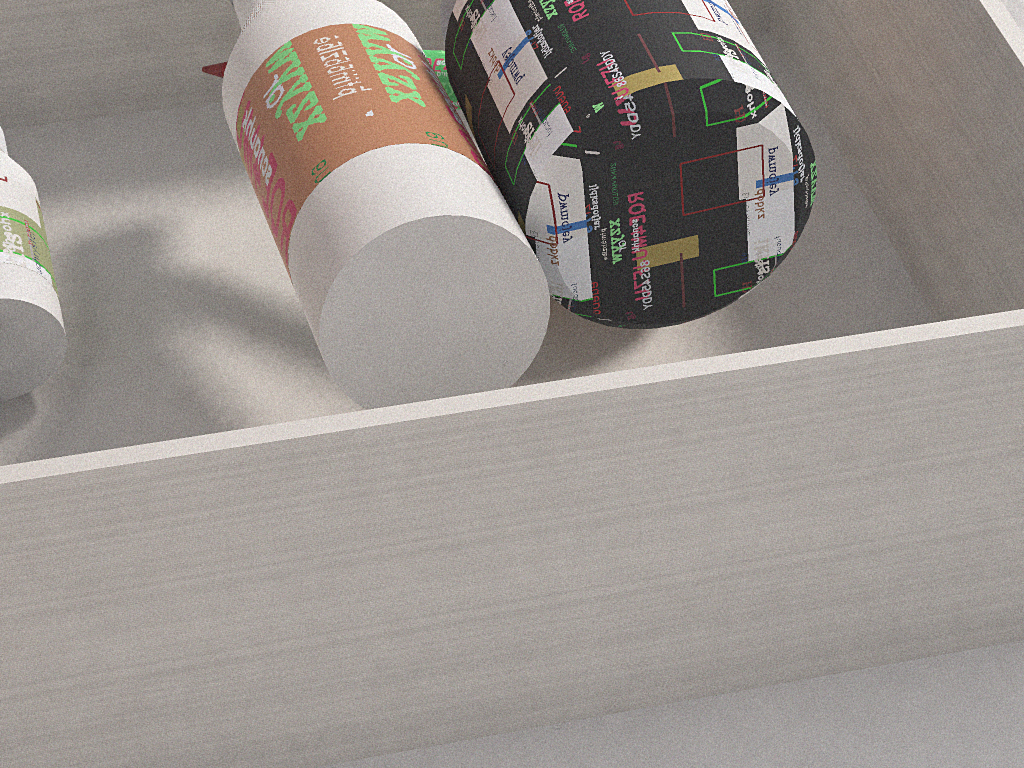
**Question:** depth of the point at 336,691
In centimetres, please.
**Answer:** About 79.0 cm from the camera.

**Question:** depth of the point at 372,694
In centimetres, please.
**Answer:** About 79.5 cm from the camera.

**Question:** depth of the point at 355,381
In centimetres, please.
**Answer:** About 76.8 cm from the camera.

